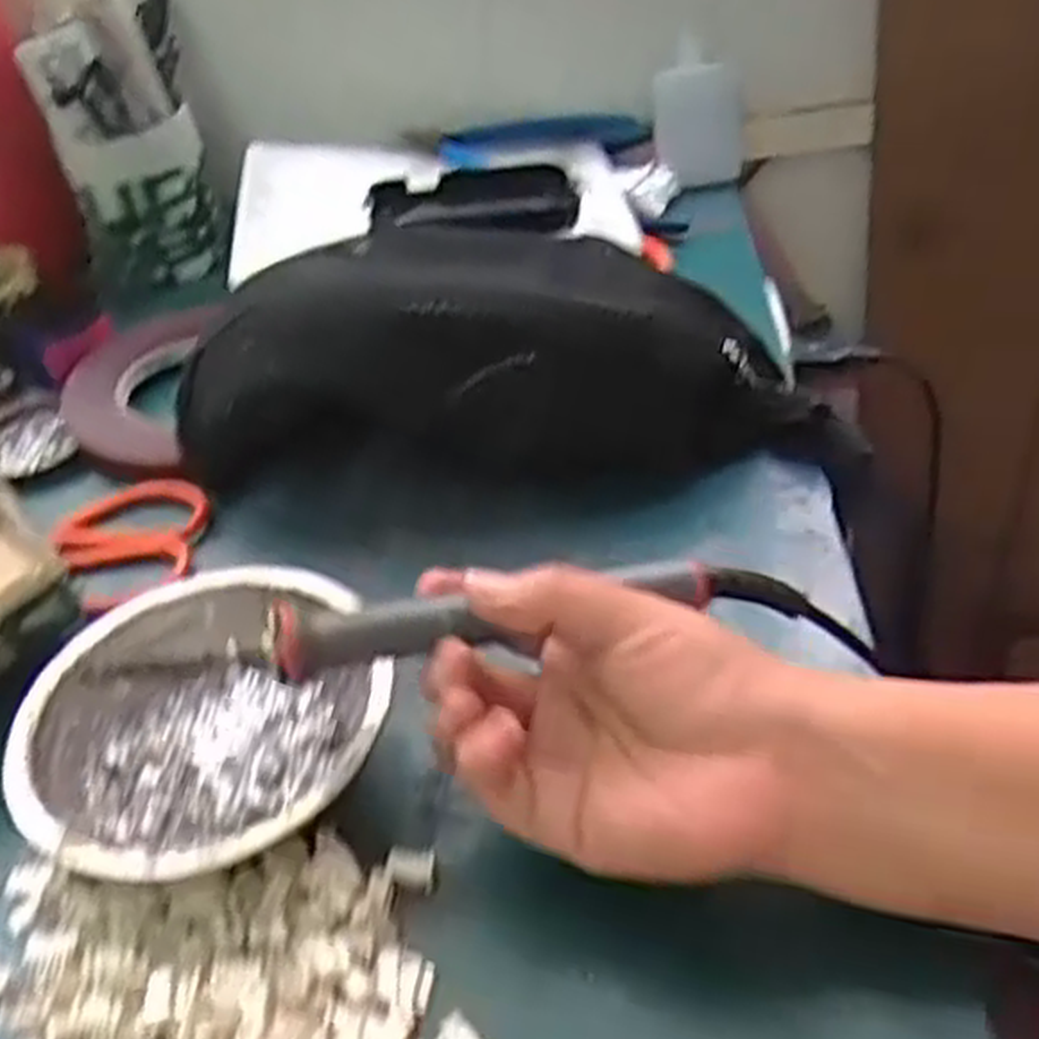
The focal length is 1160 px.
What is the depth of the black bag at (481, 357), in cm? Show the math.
Edges: (177, 387), (781, 372)
Actual size parallel to the image plane: about 27.9 cm
Size in the image = sqrt((781 - 177)^2 + (387 - 372)^2) = 604 px
Distance from the camera = focal length * actual size / size in the image = 1160 * 27.9 / 604 = 53.6 cm
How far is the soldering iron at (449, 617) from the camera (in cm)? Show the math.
Edges: (87, 672), (811, 603)
Actual size parallel to the image plane: about 22.9 cm
Size in the image = sqrt((811 - 87)^2 + (672 - 603)^2) = 727 px
Distance from the camera = focal length * actual size / size in the image = 1160 * 22.9 / 727 = 36.5 cm
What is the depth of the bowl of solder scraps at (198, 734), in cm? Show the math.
Edges: (8, 729), (383, 727)
Actual size parallel to the image plane: about 13.0 cm
Size in the image = sqrt((383 - 8)^2 + (729 - 727)^2) = 375 px
Distance from the camera = focal length * actual size / size in the image = 1160 * 13.0 / 375 = 40.2 cm
